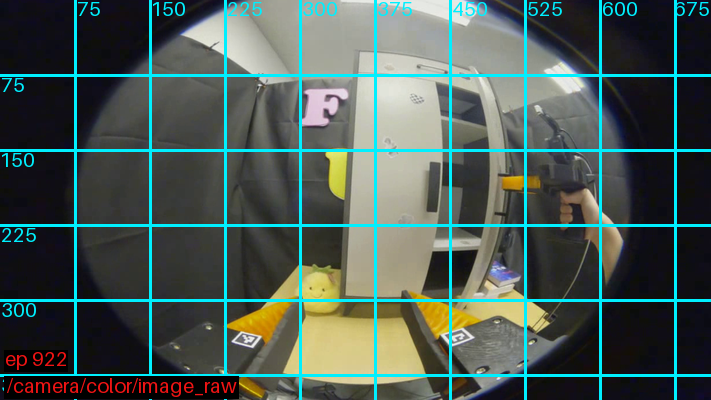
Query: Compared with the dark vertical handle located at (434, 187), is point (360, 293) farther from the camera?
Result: Yep
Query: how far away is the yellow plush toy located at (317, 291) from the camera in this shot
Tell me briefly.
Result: Somewhere near 620 mm.
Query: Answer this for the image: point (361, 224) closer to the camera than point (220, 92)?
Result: Yep
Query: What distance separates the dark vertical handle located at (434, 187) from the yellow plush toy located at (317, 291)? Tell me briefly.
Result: My estimate is 585 mm.
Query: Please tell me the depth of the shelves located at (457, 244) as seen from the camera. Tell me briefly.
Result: About 565 mm.
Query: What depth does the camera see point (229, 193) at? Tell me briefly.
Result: 829 mm from the camera.
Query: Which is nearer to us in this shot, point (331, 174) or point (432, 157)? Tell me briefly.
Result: Point (432, 157), it seems.
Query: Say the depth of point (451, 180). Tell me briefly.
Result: Estimated at 768 mm.
